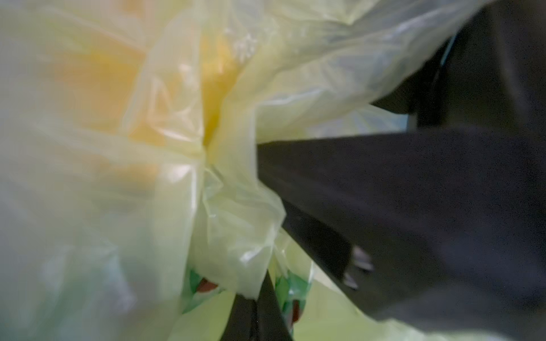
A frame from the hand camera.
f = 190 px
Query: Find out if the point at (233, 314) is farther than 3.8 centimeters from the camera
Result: yes
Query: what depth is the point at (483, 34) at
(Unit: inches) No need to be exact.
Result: around 3 inches
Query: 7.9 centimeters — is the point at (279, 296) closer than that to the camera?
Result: no
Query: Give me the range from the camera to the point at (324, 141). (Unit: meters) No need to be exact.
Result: around 0.07 meters
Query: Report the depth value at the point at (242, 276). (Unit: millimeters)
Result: around 83 millimeters
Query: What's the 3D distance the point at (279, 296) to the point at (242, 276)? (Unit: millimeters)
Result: around 49 millimeters
